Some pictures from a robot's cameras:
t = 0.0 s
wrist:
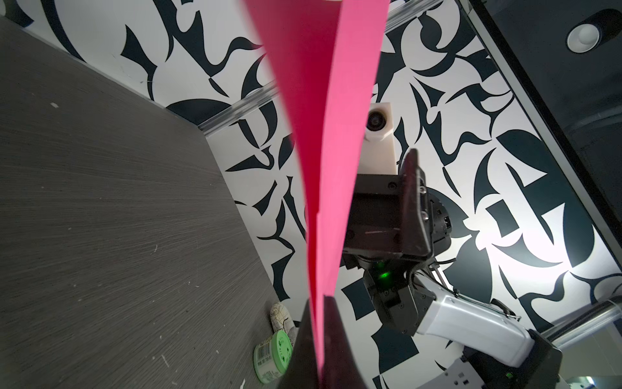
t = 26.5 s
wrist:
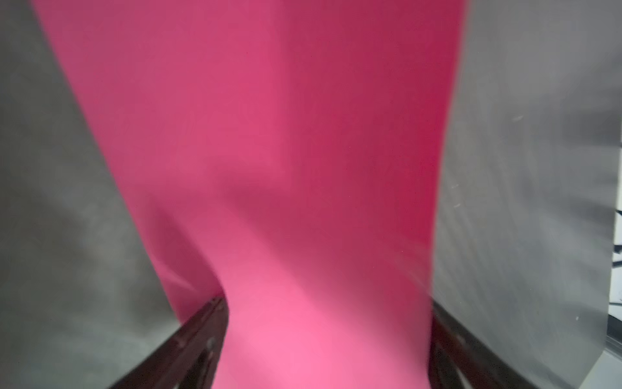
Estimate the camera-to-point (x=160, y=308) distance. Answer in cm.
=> 8.6
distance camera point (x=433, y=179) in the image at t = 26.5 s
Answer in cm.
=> 13.2
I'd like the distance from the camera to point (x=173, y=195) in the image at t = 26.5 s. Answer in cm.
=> 7.6
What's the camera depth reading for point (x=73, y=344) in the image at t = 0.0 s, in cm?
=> 19.5
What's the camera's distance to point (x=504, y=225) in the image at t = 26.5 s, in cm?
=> 18.5
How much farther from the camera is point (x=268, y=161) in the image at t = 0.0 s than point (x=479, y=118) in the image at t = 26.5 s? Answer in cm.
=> 62.3
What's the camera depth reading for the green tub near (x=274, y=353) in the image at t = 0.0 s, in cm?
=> 40.5
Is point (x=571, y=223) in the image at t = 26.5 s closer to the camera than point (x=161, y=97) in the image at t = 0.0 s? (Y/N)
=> Y
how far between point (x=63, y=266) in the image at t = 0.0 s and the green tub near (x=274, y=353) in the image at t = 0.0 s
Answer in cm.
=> 33.6
